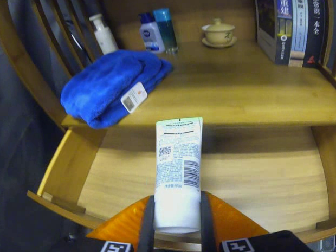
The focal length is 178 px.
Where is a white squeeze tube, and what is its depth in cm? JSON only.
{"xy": [178, 174], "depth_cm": 13.7}
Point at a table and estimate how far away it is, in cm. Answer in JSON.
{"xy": [248, 88], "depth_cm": 28.3}
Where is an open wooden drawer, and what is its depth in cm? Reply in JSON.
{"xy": [259, 180], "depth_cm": 29.0}
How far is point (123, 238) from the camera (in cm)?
7.6
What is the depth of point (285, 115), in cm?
22.7
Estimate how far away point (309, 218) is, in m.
0.212
